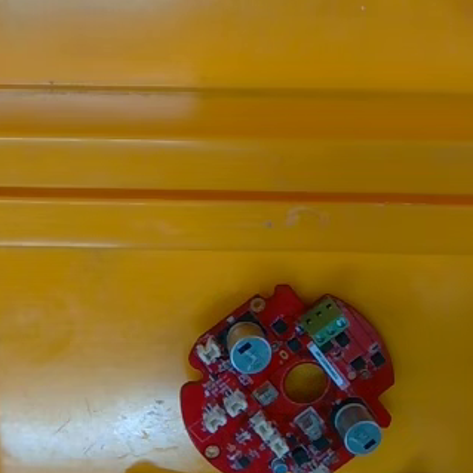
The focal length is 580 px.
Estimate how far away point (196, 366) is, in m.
0.239
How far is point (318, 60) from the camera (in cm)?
21.1
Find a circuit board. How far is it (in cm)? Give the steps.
Position in the image: (257, 399)
Edges: (203, 456), (373, 326)
Apparent size = √((373 - 203)² + (456 - 326)²) = 214 px
True size ≈ 9.1 cm
Depth = focal length · true size / apparent size = 580 · 9.1 / 214 = 24.7 cm
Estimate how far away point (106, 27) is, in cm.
20.7
